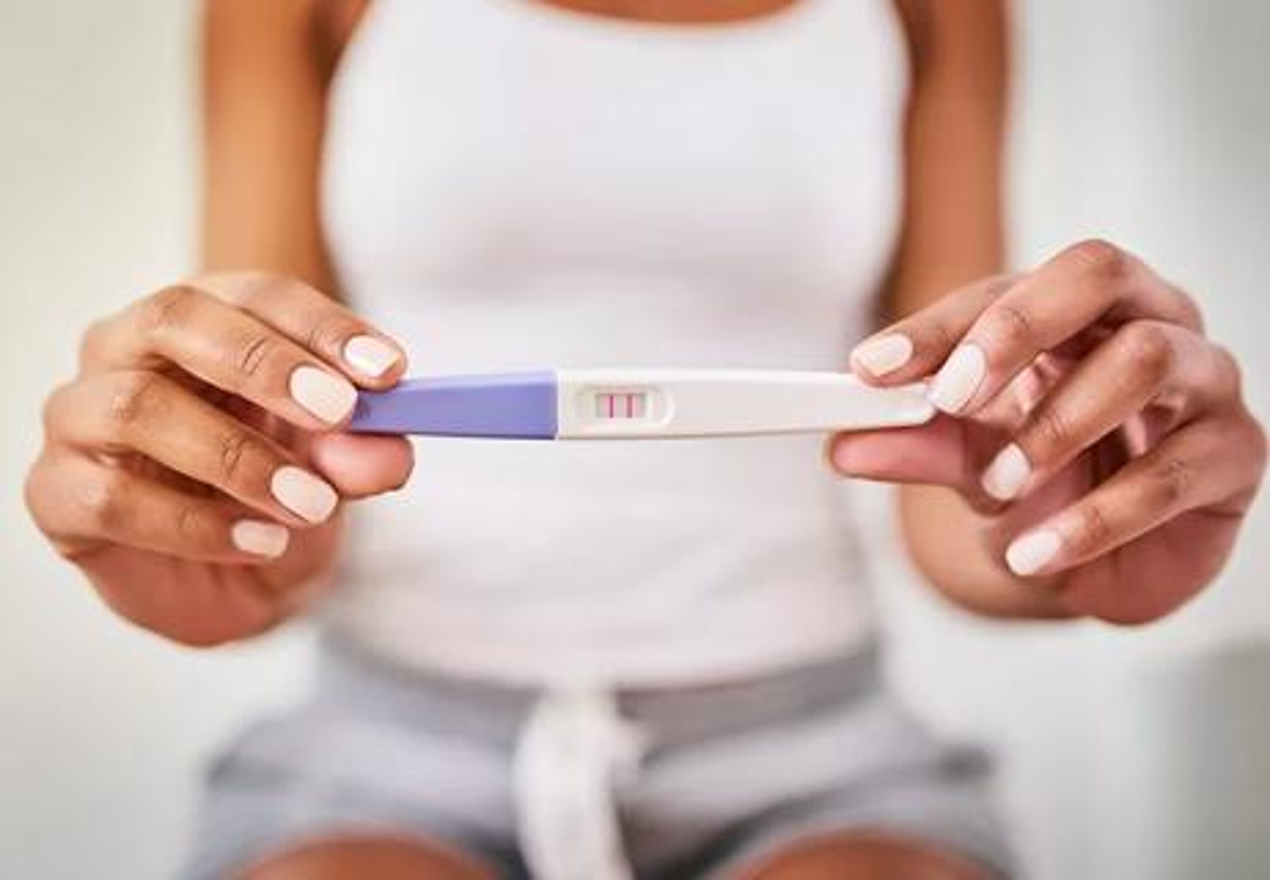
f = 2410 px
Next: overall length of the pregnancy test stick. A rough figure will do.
13 cm
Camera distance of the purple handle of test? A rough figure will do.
54 cm
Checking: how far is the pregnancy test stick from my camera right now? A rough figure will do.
55 cm
